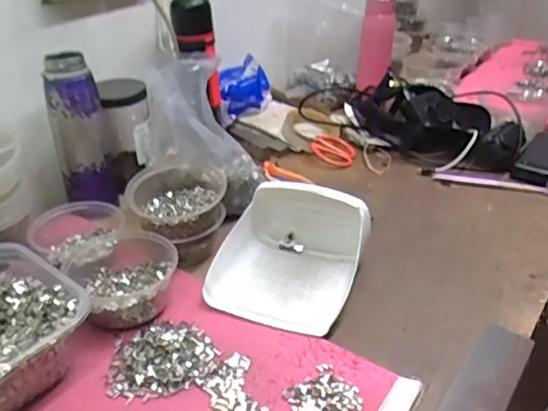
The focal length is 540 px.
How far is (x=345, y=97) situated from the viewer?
3.390 feet

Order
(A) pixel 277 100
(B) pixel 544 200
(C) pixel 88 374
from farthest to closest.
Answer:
1. (A) pixel 277 100
2. (B) pixel 544 200
3. (C) pixel 88 374

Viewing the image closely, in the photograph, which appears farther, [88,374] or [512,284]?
[512,284]

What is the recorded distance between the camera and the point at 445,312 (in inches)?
23.20

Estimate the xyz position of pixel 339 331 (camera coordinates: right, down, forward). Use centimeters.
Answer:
(6.5, 12.6, 54.3)

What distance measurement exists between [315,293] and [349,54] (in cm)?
63.1

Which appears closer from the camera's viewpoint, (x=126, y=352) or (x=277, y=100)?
(x=126, y=352)

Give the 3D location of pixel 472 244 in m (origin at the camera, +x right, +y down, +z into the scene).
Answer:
(0.250, 0.049, 0.682)

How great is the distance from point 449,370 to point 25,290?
41.6cm

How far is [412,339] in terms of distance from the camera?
557 millimetres

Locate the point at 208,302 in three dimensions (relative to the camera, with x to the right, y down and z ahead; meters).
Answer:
(-0.069, 0.103, 0.575)

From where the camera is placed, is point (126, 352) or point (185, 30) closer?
point (126, 352)

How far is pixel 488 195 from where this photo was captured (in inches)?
31.01

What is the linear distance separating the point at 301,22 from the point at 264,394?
0.78m

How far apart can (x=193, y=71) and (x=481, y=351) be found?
1.542 feet

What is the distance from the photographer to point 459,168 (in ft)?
2.74

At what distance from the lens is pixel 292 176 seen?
81.7 centimetres

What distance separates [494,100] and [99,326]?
73.8 centimetres

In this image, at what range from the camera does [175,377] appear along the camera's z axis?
0.49m

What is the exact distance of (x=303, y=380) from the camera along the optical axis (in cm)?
49.3

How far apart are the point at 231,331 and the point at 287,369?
7.4 cm

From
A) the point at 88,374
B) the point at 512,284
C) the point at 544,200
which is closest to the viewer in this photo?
the point at 88,374

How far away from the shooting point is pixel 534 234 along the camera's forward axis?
69.4 cm
